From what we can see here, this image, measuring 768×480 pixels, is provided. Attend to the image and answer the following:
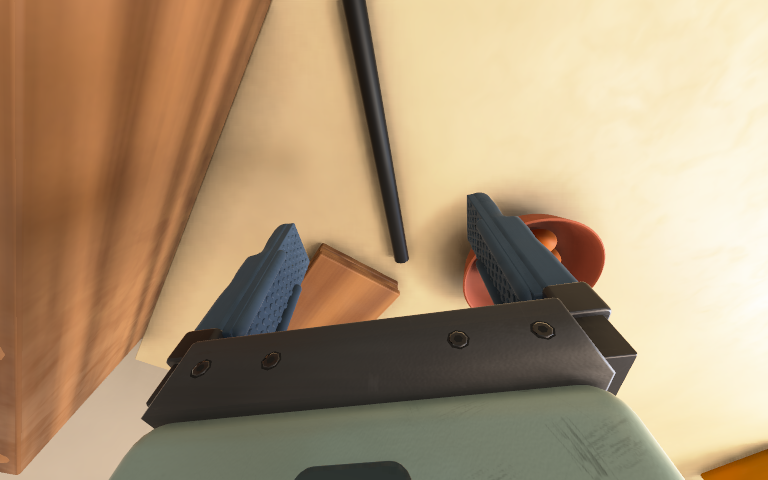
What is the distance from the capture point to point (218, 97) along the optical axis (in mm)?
193

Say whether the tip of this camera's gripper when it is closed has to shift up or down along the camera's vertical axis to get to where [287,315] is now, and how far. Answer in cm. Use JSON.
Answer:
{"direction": "down", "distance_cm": 4.0}

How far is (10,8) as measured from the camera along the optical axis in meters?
0.071

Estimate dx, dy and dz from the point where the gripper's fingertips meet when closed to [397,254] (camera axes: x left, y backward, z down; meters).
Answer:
(-0.015, -0.126, 0.021)

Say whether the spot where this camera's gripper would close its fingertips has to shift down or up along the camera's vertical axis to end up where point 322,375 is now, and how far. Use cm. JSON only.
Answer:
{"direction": "down", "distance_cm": 3.4}

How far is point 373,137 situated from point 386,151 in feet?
0.050

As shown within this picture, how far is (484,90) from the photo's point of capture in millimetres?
213

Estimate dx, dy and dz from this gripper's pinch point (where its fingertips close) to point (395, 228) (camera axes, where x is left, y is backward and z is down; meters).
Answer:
(-0.012, -0.108, -0.006)

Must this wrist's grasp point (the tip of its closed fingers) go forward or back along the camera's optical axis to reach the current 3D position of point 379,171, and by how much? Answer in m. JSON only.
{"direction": "forward", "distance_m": 0.080}

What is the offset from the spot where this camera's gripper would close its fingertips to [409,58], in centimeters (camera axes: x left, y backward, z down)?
(-2.0, -4.8, -13.0)

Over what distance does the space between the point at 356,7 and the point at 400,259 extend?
20.5 cm

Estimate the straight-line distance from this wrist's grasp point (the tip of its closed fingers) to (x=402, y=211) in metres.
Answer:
0.120

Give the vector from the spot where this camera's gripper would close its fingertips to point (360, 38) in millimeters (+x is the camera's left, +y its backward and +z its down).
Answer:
(15, -29, -131)

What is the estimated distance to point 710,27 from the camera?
0.192m

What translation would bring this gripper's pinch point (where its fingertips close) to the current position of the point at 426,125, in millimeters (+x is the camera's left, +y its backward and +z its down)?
(-37, -73, -91)

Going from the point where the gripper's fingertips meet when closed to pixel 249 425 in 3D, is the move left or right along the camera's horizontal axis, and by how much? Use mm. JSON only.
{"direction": "left", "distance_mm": 25}

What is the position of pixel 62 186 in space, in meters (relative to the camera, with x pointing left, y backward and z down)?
(0.137, -0.115, -0.023)

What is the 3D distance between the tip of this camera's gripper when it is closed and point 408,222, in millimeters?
126

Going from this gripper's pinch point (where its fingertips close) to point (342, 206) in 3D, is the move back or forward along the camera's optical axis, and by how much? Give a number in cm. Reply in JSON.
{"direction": "forward", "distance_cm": 11.3}
